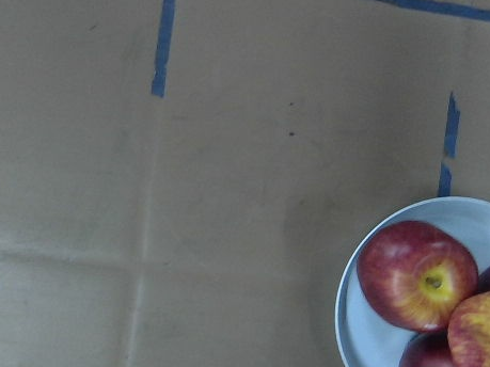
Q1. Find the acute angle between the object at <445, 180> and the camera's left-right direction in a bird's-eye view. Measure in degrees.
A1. 90

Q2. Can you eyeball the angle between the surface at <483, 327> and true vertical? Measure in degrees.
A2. 36

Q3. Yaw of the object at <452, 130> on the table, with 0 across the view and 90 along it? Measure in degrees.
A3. 84

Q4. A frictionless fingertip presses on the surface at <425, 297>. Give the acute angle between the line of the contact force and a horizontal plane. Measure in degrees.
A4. 85

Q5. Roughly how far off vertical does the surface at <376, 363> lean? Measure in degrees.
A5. 85

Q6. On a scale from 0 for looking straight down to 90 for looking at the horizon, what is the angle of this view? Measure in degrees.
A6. 5

